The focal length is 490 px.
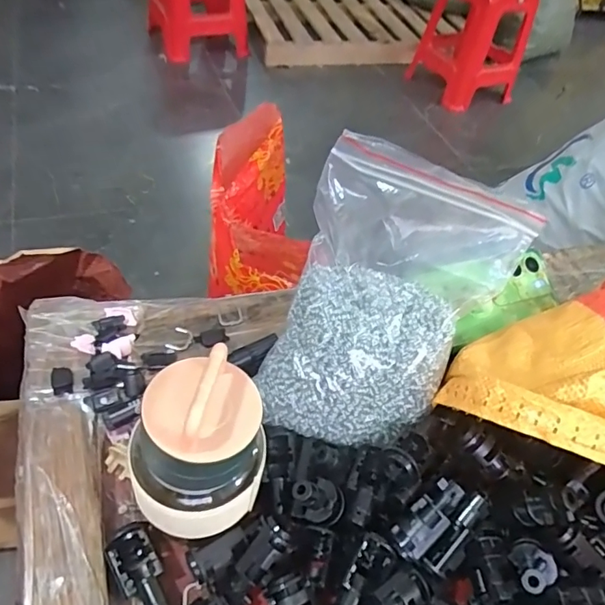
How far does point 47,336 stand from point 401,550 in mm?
289

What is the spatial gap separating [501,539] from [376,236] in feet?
0.675

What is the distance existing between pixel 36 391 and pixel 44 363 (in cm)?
2.3

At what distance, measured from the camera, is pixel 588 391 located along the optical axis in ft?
0.922

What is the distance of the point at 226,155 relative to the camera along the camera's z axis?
70.8 cm

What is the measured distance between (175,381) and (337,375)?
0.338ft

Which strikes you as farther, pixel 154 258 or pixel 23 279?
pixel 154 258

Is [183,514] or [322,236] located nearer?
[183,514]

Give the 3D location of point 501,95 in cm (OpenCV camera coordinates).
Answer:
(91.0, -94.6, 226.0)

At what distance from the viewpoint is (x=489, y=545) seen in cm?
30.1

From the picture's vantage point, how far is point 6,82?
207.5cm

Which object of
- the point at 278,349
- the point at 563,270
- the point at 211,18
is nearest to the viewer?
the point at 278,349

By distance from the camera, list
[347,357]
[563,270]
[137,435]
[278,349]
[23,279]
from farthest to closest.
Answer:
[23,279] → [563,270] → [278,349] → [347,357] → [137,435]

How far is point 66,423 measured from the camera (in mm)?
331

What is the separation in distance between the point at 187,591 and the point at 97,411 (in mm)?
130

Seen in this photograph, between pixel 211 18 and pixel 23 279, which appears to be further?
pixel 211 18

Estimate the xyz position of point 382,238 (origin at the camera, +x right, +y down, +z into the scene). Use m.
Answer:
(0.054, -0.044, 0.337)

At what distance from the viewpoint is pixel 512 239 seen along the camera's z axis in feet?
1.162

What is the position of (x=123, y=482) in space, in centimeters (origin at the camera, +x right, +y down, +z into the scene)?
(-11.9, 11.9, 32.9)

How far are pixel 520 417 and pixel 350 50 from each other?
227.4cm

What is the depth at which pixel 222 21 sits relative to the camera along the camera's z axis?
89.82 inches

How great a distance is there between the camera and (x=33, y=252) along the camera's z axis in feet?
2.191

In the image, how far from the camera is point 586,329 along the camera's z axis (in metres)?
0.363
